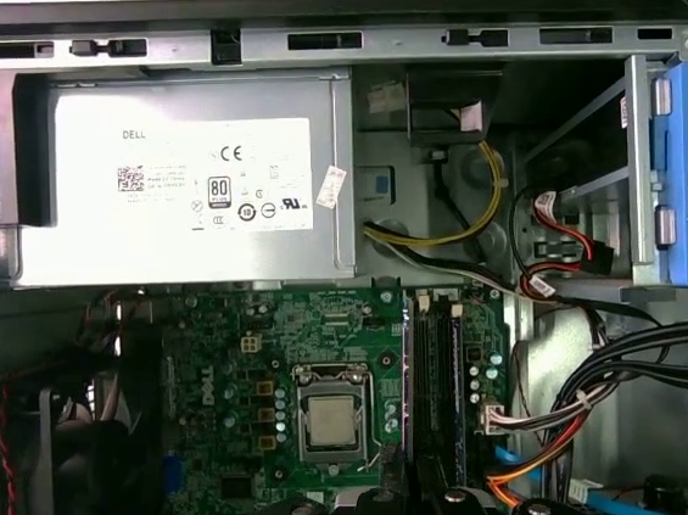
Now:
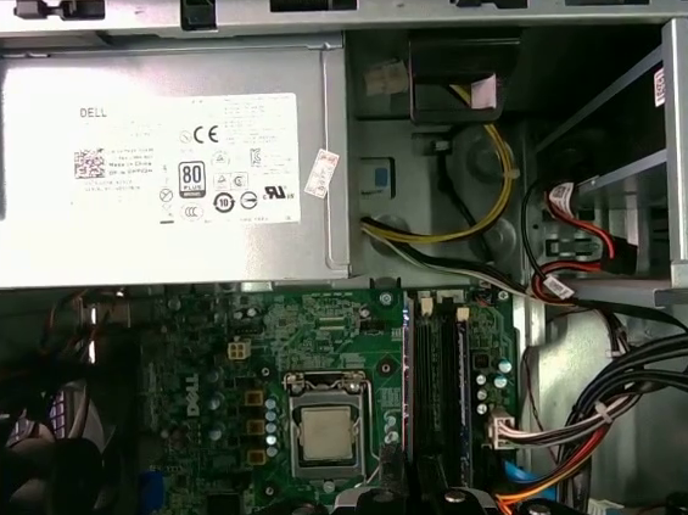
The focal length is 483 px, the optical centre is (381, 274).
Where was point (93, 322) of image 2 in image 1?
[118, 318]
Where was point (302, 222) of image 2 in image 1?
[314, 229]
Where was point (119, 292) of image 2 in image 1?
[140, 291]
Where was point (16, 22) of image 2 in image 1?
[71, 59]
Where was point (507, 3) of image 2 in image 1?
[490, 41]
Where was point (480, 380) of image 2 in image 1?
[473, 371]
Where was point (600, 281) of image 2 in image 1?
[582, 281]
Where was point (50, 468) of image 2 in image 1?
[90, 445]
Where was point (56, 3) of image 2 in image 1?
[105, 42]
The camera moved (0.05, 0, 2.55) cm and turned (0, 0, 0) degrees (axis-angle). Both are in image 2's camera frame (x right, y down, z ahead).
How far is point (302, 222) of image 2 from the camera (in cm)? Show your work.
In image 1: (314, 229)
Lens distortion: small
With the camera's turn undone = (314, 229) rotated by (0, 0, 0) degrees = (314, 229)
Disparity in x = 314 - 302 = 12 px
Pixels from centre = 314 - 381 = -67 px
Depth = (focal length · move right - pixels from centre · move ahead) / disparity = (483 · 0.05 - (-67) · 2.55) / 12 = (24.15 - (-170.85)) / 12 = 195 / 12 = 16.2 cm
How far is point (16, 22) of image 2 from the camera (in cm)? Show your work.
In image 1: (71, 59)
Lens distortion: small
With the camera's turn undone = (71, 59) rotated by (0, 0, 0) degrees = (71, 59)
Disparity in x = 71 - 16 = 55 px
Pixels from centre = 71 - 381 = -310 px
Depth = (focal length · move right - pixels from centre · move ahead) / disparity = (483 · 0.05 - (-310) · 2.55) / 55 = (24.15 - (-790.5)) / 55 = 814.65 / 55 = 14.8 cm
